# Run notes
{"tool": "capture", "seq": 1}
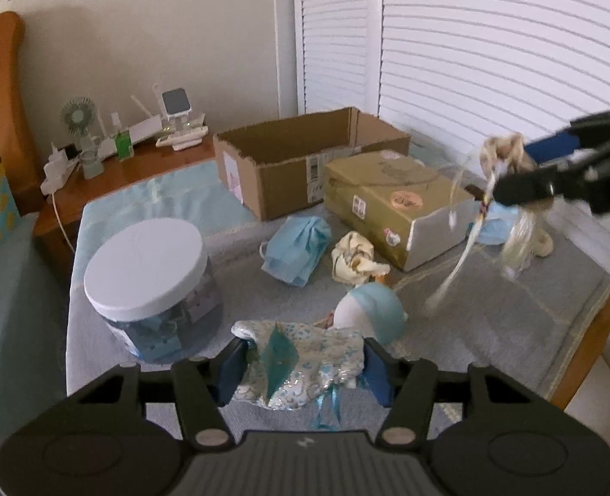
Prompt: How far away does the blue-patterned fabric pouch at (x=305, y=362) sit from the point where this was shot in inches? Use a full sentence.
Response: The range from the camera to the blue-patterned fabric pouch at (x=305, y=362) is 5.4in.

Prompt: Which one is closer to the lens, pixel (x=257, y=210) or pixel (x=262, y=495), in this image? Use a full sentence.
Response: Between pixel (x=257, y=210) and pixel (x=262, y=495), the one more in the foreground is pixel (x=262, y=495).

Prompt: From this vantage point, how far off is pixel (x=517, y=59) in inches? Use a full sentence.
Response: Pixel (x=517, y=59) lies at roughly 12.2in from the camera.

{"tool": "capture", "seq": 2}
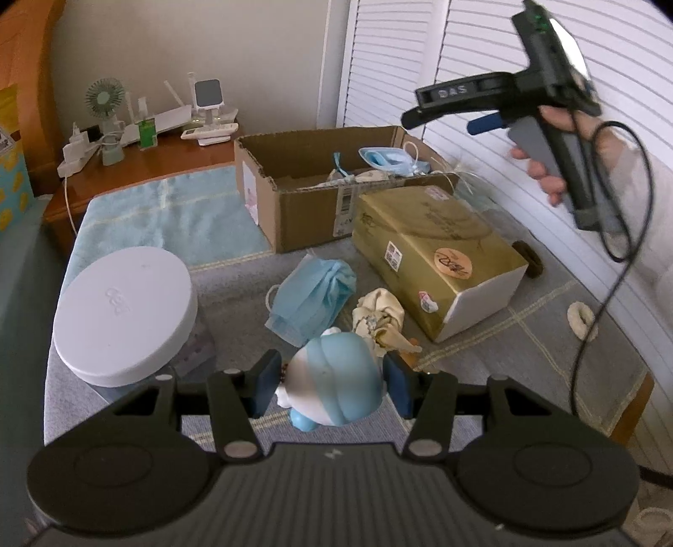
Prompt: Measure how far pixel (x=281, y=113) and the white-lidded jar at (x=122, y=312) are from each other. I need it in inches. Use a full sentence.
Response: The 3D distance between pixel (x=281, y=113) and the white-lidded jar at (x=122, y=312) comes to 36.7in.

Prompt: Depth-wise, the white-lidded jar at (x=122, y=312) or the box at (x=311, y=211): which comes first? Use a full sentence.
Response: Of the white-lidded jar at (x=122, y=312) and the box at (x=311, y=211), the one in front from the camera's view is the white-lidded jar.

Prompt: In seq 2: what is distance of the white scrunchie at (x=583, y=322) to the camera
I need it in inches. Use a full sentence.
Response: Seen from the camera, the white scrunchie at (x=583, y=322) lies at a depth of 9.9in.

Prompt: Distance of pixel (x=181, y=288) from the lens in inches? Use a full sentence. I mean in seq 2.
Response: Seen from the camera, pixel (x=181, y=288) lies at a depth of 6.4in.

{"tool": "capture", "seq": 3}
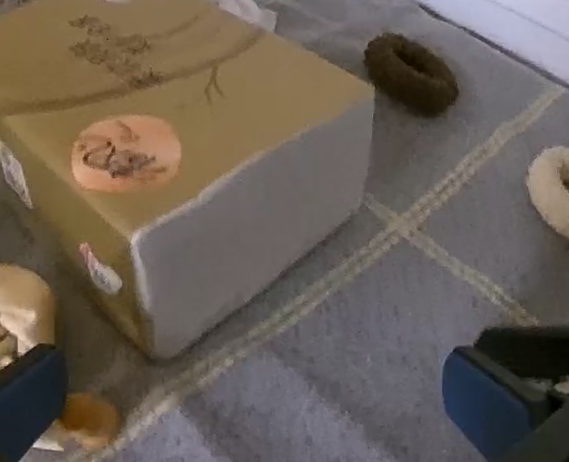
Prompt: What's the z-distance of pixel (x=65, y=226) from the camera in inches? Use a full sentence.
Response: The range from the camera to pixel (x=65, y=226) is 6.8in.

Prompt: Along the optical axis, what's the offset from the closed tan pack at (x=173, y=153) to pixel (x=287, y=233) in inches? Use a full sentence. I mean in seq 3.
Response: The depth of pixel (x=287, y=233) exceeds that of the closed tan pack at (x=173, y=153) by 1.4in.

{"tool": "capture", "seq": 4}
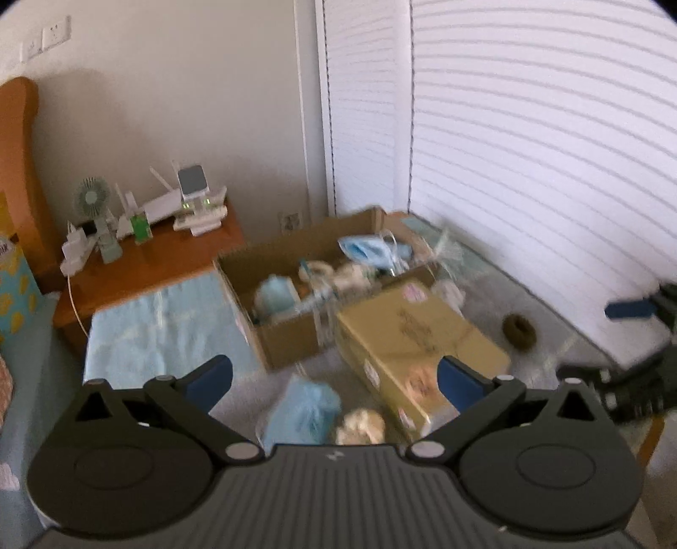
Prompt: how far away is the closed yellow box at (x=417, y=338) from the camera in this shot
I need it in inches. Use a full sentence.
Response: In this image, the depth of the closed yellow box at (x=417, y=338) is roughly 9.7in.

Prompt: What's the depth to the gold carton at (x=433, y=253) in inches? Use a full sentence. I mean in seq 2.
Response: Measured from the camera, the gold carton at (x=433, y=253) is 8.5in away.

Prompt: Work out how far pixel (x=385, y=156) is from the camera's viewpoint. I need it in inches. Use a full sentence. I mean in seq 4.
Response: Measured from the camera, pixel (x=385, y=156) is 26.3in away.

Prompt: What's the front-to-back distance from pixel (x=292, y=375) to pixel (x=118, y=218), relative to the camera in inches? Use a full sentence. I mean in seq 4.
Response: Relative to the camera, pixel (x=118, y=218) is deeper than pixel (x=292, y=375) by 18.7in.

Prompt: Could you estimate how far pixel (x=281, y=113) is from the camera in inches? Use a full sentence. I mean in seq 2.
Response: The scene depth at pixel (x=281, y=113) is 35.1in.

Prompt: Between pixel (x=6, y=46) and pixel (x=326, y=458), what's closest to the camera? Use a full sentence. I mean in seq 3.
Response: Weighing pixel (x=6, y=46) against pixel (x=326, y=458) for camera distance, the nearer is pixel (x=326, y=458).

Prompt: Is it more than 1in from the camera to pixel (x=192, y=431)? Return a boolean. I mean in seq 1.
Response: True

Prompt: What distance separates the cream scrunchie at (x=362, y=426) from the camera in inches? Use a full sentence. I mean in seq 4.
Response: From where the picture was taken, the cream scrunchie at (x=362, y=426) is about 8.9in away.

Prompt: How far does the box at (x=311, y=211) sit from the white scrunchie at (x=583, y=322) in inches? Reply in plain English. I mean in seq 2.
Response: Straight-line distance, the white scrunchie at (x=583, y=322) to the box at (x=311, y=211): 11.9in.

